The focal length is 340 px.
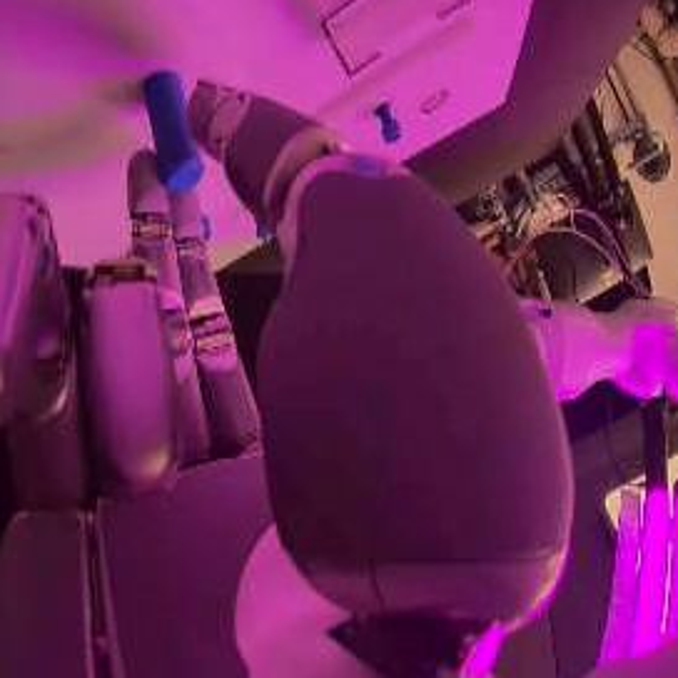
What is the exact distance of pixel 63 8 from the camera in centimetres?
5.6

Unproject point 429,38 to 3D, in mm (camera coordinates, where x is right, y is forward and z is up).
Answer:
(59, 155, 131)

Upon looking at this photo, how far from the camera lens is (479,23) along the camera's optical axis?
0.160m

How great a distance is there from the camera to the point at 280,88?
14.6 centimetres

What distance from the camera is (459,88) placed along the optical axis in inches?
8.81

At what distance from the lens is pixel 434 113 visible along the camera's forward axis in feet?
0.794

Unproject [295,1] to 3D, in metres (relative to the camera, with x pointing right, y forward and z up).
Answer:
(-0.013, 0.102, 0.106)

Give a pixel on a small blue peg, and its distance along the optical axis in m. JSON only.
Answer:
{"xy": [170, 125], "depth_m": 0.094}

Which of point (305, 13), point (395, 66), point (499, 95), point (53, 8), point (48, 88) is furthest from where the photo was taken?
point (499, 95)

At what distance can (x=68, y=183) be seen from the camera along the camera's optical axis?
0.415ft

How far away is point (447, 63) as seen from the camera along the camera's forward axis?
0.186m

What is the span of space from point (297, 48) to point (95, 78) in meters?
0.090

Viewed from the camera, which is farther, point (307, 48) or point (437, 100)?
point (437, 100)

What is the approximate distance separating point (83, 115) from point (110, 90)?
1.7cm

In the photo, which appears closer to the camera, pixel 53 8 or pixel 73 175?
pixel 53 8

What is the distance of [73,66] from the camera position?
2.95 inches

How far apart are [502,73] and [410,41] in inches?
5.25

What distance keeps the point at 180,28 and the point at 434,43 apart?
14.6 cm
